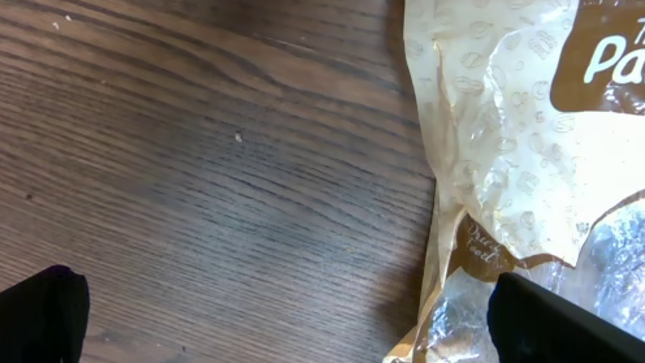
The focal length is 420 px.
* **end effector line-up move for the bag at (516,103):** 67 millimeters right, 30 millimeters up
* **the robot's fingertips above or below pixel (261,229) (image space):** below
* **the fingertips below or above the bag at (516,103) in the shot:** below
